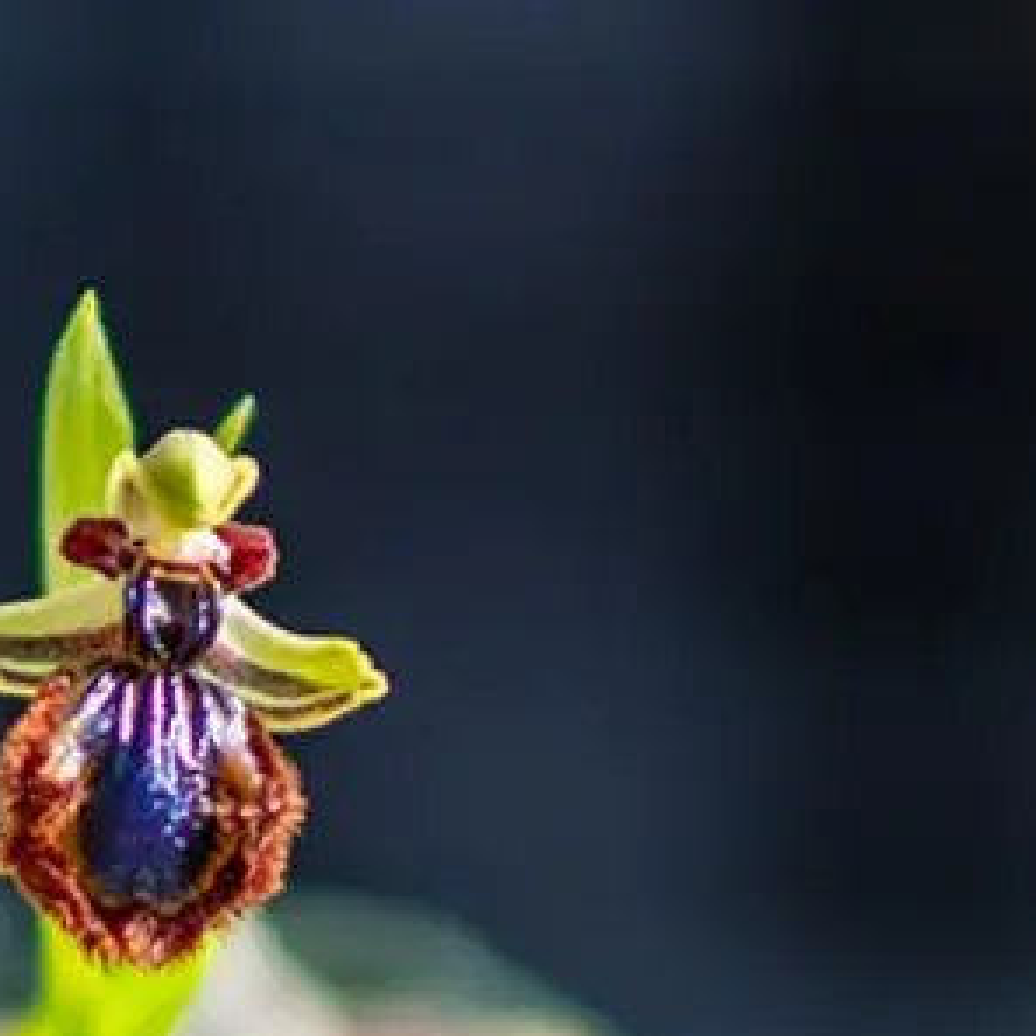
If I'm looking through this camera, how far away is the bee orchid flower? Use cm.
20.8 cm

What depth does the camera see point (533, 1023) at? Use cm.
28.1 cm

Calculate the distance from point (533, 1023) to the bee orchid flower near (155, 715). Use cm.
7.7 cm

